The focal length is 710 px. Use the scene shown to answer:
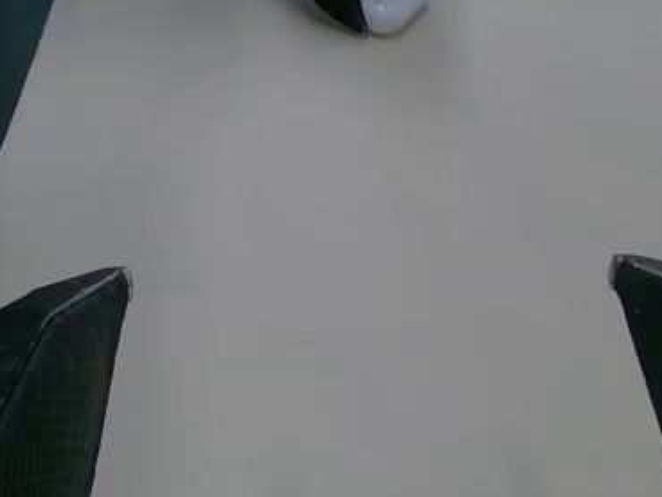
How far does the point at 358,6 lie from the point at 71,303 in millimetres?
322

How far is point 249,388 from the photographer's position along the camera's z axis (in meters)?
0.265

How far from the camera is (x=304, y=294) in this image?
11.35 inches

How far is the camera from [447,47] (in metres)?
0.378

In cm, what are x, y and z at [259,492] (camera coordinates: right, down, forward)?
(-2.4, 8.3, 24.4)

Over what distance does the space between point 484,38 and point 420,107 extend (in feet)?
0.219

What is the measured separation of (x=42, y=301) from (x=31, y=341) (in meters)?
0.010

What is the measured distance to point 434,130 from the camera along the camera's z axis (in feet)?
1.128

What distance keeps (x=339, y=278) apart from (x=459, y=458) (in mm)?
85

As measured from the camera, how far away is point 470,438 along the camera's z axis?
258 mm

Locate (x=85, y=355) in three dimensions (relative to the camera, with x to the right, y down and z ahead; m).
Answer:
(-0.029, 0.013, 0.084)

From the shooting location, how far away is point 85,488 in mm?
85

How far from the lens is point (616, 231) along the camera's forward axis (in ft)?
1.031

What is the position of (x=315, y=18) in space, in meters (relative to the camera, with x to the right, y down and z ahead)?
(-0.009, -0.128, 0.387)

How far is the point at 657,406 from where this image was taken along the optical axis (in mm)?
94

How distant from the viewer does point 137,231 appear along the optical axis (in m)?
0.303

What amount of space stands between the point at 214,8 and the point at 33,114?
0.117 metres
